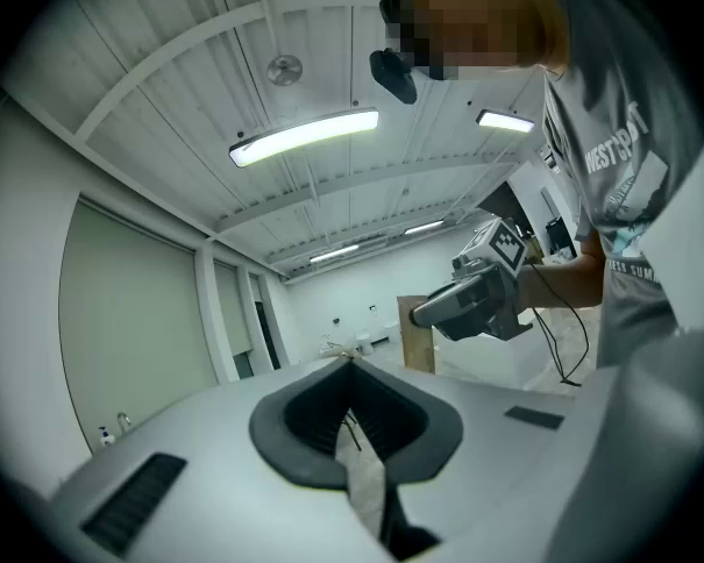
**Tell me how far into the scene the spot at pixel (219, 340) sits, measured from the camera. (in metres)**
1.656

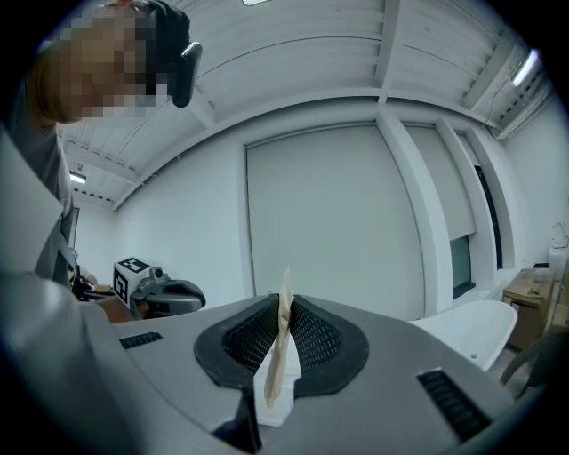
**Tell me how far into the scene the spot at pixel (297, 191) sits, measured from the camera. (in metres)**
1.163

